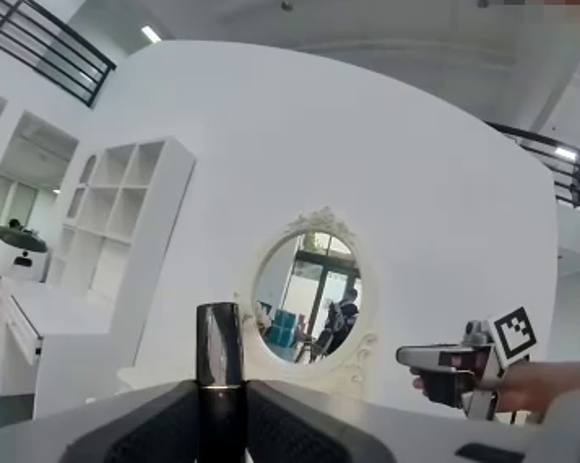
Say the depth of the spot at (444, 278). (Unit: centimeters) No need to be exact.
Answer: About 90 centimeters
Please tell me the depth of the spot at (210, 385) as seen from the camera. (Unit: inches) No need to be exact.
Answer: About 4 inches
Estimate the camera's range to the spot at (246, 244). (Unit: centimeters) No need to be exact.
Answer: About 118 centimeters
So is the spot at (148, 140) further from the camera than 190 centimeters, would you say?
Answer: No
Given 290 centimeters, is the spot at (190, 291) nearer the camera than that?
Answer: Yes
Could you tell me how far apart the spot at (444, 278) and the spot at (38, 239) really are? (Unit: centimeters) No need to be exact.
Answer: About 289 centimeters
